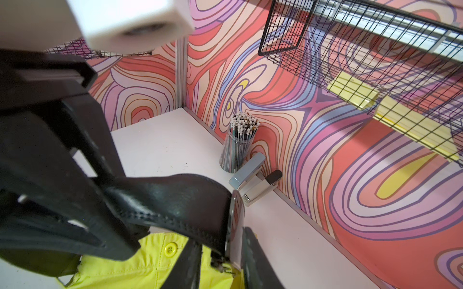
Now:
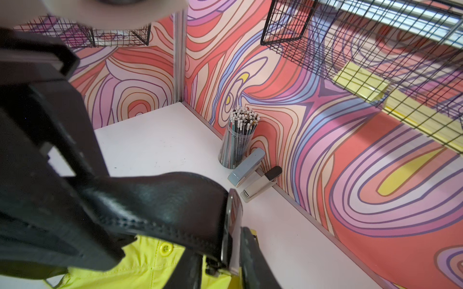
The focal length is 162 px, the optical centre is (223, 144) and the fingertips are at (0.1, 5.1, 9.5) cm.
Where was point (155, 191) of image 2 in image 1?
[166, 190]
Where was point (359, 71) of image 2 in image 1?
[350, 80]
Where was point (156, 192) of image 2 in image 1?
[167, 191]
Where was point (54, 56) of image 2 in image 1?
[76, 72]
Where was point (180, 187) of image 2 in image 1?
[188, 187]
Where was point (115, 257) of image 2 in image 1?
[132, 247]
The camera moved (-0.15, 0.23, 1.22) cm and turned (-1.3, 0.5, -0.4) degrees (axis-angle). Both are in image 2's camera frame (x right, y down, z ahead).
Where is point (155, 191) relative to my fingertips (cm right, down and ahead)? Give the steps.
In image 1: (166, 190)
Lens distortion: small
With the camera's turn undone = (166, 190) rotated by (1.3, -0.5, 0.4) degrees = (164, 186)
Shift in x = 164 - 155 = 9 px, too small to triangulate
Estimated depth ≈ 8.2 cm
Right of the camera ≈ -3.4 cm
Down from the camera ≈ 2.2 cm
Offset = (right, down, depth) - fingertips = (-3.4, 2.2, 8.2) - (0.1, 5.1, 9.5) = (-3.5, -2.9, -1.3) cm
Between the fingers? no
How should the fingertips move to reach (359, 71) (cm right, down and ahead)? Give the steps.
In image 1: (350, 80)
Lens distortion: small, but non-square pixels can throw off triangulation
Estimated depth ≈ 19.7 cm
Right of the camera ≈ 16.5 cm
Down from the camera ≈ -8.3 cm
Offset = (right, down, depth) - fingertips = (16.5, -8.3, 19.7) - (0.1, 5.1, 9.5) = (16.4, -13.4, 10.2) cm
Between the fingers? no
